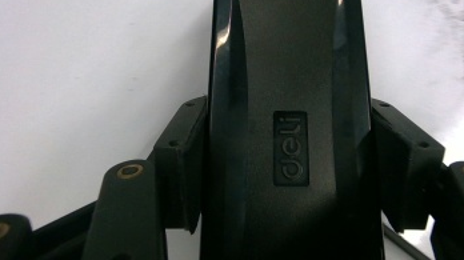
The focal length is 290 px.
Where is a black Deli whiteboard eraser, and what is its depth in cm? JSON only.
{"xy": [290, 106], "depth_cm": 8.0}
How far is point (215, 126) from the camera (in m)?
0.079
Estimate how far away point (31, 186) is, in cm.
13.0
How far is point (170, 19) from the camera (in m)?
0.143
